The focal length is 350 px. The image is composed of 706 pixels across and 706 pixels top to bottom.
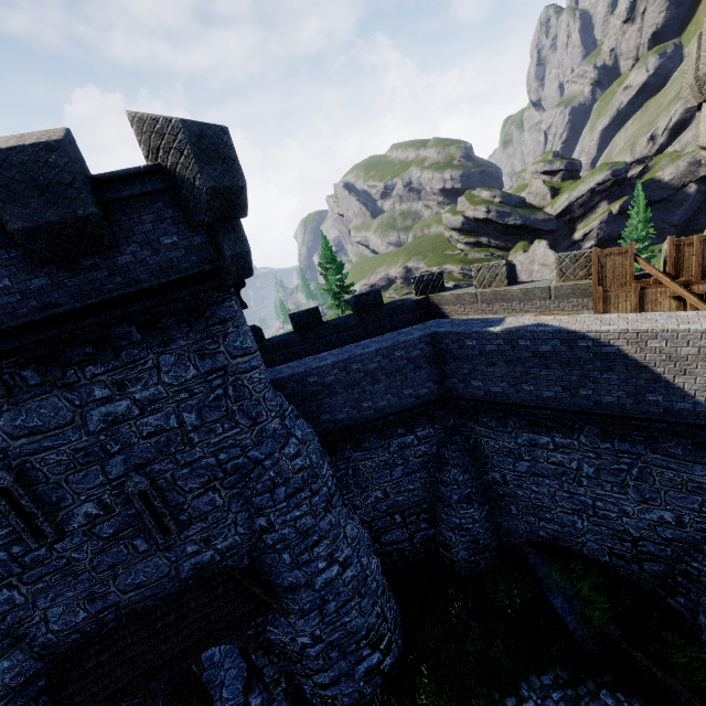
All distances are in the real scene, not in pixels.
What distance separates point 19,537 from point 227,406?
17.2 feet

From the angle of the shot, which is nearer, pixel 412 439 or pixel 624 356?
pixel 624 356

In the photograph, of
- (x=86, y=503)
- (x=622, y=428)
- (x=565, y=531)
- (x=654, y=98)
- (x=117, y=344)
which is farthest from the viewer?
(x=654, y=98)

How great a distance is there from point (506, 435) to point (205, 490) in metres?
9.99

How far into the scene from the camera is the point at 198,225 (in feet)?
23.9

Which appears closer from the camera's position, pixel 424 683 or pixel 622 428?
pixel 622 428

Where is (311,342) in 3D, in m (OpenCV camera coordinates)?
(-1.83, -0.46, 15.64)

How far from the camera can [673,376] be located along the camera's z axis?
8602 millimetres

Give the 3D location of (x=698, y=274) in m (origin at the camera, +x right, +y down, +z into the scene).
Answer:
(10.10, -2.30, 10.31)

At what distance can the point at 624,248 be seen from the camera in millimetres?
11203

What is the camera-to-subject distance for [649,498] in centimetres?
1072

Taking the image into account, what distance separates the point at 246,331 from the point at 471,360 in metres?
7.12

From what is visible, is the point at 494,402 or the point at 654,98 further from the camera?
the point at 654,98

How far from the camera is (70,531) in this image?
8.33 metres

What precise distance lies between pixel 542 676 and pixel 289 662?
26.7 feet

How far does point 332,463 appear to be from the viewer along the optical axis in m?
13.6

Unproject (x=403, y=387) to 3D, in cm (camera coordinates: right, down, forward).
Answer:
(176, 122, 1239)

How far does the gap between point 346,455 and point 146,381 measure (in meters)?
7.77

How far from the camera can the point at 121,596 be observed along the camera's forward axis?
362 inches

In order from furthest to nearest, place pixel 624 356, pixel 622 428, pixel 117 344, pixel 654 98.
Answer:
pixel 654 98 > pixel 622 428 > pixel 624 356 > pixel 117 344

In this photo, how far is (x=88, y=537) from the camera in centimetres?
853

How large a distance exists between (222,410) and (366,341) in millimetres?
5477

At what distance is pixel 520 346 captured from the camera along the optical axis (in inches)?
411
